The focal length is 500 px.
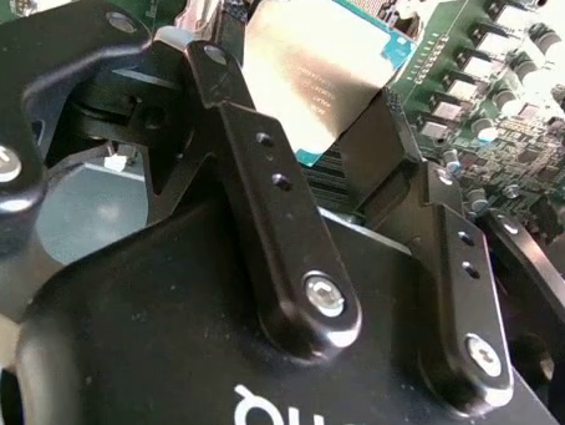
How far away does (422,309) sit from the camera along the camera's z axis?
0.079m

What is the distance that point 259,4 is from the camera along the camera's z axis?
120 millimetres

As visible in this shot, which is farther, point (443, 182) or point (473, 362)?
point (443, 182)

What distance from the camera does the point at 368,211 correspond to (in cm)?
12.5

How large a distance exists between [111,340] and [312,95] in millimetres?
100

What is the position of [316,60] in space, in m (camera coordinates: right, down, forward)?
(0.009, -0.039, 0.129)

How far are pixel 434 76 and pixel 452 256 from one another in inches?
5.37

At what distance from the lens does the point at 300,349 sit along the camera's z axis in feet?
0.194

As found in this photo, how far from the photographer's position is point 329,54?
12.8 cm

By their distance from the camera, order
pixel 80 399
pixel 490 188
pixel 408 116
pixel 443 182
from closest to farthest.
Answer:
pixel 80 399 → pixel 443 182 → pixel 408 116 → pixel 490 188

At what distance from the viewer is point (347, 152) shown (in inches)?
5.61

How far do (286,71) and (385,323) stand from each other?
0.079m

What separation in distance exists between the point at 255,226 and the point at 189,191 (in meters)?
0.026

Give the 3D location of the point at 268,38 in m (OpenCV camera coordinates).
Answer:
(-0.004, -0.043, 0.124)

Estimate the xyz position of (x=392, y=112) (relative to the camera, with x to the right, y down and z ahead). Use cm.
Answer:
(2.9, -2.6, 13.2)

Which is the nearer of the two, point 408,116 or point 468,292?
point 468,292

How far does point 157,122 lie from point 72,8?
2.6 cm

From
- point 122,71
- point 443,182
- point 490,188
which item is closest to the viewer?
point 122,71

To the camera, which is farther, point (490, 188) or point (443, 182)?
point (490, 188)

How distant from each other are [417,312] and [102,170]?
7.28 inches

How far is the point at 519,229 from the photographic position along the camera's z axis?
117 millimetres

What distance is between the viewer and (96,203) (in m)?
0.214

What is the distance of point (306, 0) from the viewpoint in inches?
4.82
